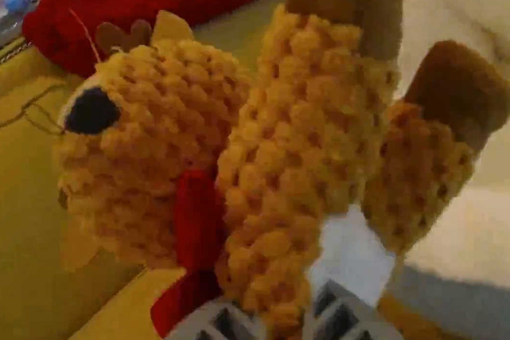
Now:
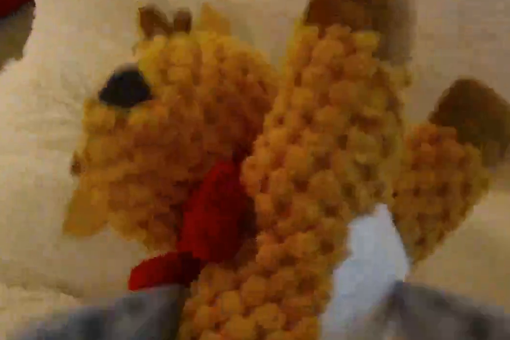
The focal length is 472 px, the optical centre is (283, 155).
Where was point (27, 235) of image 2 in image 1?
hidden
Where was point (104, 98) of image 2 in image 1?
moved
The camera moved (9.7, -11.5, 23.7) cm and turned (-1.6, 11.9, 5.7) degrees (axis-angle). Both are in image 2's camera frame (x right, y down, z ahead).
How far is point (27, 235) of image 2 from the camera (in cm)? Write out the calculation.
Match in image 1: hidden, so can't triangulate
Estimated depth ≈ 21.1 cm
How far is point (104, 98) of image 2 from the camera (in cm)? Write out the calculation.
Match in image 1: it moved, so can't triangulate
Estimated depth ≈ 11.0 cm
